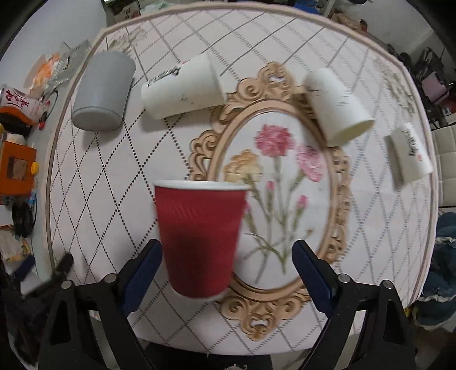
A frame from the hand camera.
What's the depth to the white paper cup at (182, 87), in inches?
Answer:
About 6.0 inches from the camera.
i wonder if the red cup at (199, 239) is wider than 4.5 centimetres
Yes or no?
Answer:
Yes
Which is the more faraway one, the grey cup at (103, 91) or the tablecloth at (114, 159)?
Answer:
My answer is the tablecloth.
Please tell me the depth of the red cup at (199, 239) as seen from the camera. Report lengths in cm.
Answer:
I'd say 12.6 centimetres.
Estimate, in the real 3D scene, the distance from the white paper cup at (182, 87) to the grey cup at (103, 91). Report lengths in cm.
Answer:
10.7 centimetres
